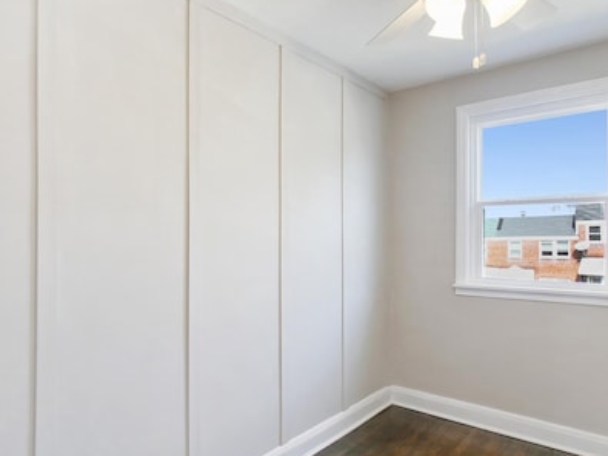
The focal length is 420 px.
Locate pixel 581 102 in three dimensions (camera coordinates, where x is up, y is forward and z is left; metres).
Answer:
(0.76, 2.74, -1.69)

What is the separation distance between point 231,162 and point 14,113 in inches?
37.3

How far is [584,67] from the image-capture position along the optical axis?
2.71 metres

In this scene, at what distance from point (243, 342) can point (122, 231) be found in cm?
86

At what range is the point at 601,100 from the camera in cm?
268

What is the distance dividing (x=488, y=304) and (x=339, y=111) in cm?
168

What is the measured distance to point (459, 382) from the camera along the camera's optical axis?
304cm

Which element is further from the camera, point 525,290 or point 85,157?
point 525,290

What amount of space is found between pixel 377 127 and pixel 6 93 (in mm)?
2527

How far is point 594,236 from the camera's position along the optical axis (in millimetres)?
2676

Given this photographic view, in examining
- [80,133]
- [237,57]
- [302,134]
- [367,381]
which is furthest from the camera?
[367,381]

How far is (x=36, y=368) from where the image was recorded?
136 cm

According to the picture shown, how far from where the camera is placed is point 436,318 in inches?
125

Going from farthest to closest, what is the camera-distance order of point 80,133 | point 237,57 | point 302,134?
point 302,134 > point 237,57 > point 80,133

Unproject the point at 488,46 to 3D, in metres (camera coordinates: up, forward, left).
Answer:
(1.07, 2.67, -1.09)

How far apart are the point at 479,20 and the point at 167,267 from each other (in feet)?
6.69

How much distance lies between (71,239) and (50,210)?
124 mm

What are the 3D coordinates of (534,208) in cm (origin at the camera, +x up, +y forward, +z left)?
(11, 290, -152)

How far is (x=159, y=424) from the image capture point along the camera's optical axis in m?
1.72

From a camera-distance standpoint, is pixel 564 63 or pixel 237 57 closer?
pixel 237 57

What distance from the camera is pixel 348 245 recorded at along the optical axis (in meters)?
2.98

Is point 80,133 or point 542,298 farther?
point 542,298

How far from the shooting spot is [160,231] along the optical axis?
5.84 feet
